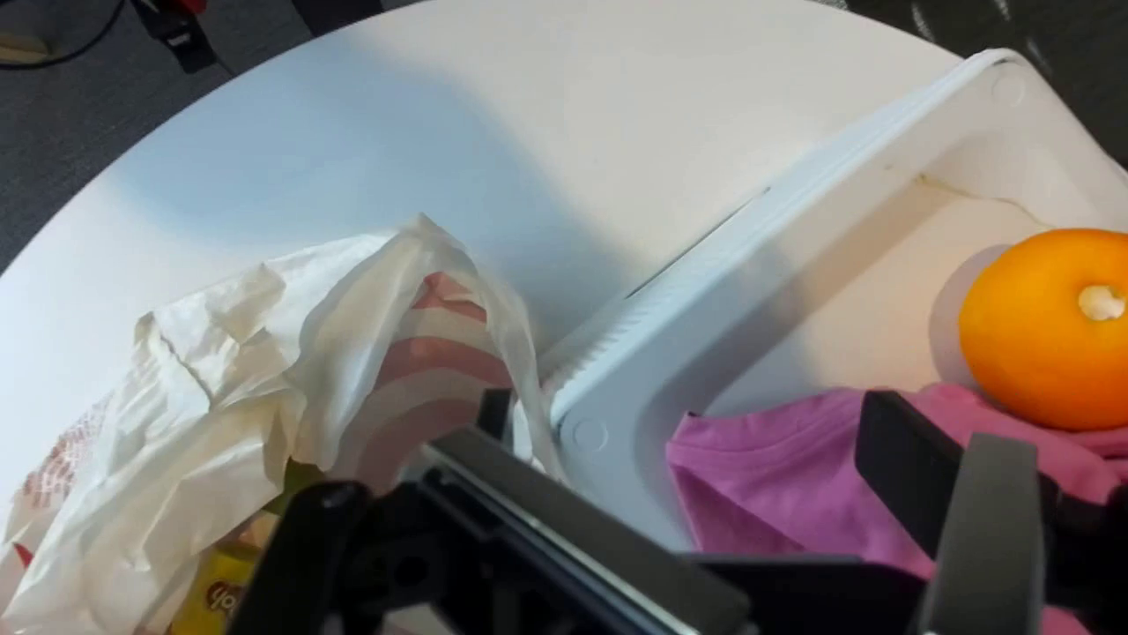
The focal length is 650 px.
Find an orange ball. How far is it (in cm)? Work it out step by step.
Pixel: (1043, 320)
Edges: (1043, 233), (1043, 425)
Size in the image = 425 - 233 = 192 px
True size ≈ 7.5 cm
Depth = focal length · true size / size in the image = 650 · 7.5 / 192 = 25.4 cm
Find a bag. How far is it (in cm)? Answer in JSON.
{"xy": [327, 360], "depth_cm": 29.4}
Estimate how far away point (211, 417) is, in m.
0.272
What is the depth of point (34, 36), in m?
1.096
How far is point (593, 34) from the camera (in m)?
0.422
